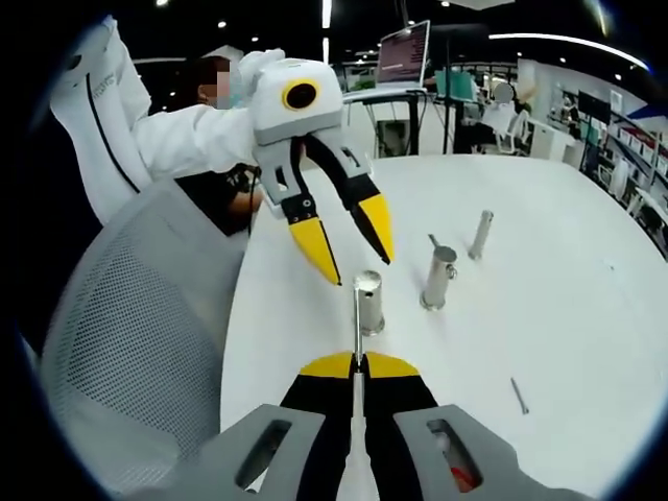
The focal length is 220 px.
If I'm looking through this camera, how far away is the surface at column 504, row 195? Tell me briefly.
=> The camera is separated from the surface at column 504, row 195 by 34.5 centimetres.
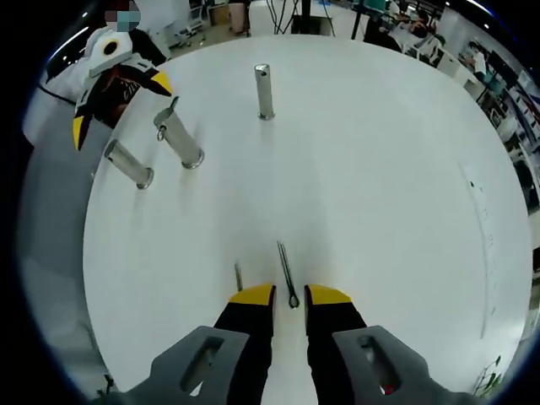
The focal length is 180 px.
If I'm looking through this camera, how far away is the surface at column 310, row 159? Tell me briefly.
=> The camera is separated from the surface at column 310, row 159 by 16.0 centimetres.
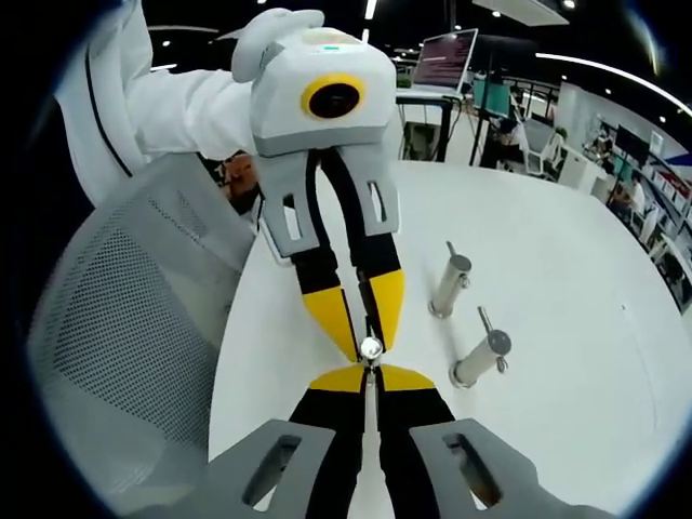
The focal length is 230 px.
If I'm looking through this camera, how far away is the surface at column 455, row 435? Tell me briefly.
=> The camera is separated from the surface at column 455, row 435 by 4.9 centimetres.
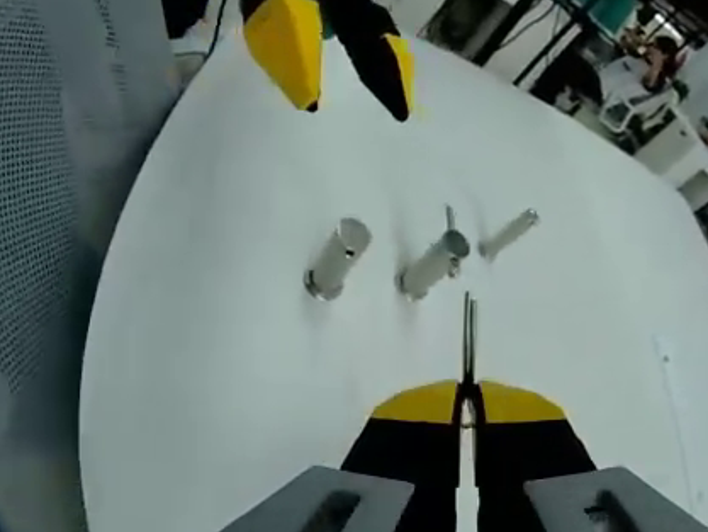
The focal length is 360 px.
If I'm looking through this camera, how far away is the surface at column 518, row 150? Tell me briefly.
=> The camera is separated from the surface at column 518, row 150 by 41.7 centimetres.
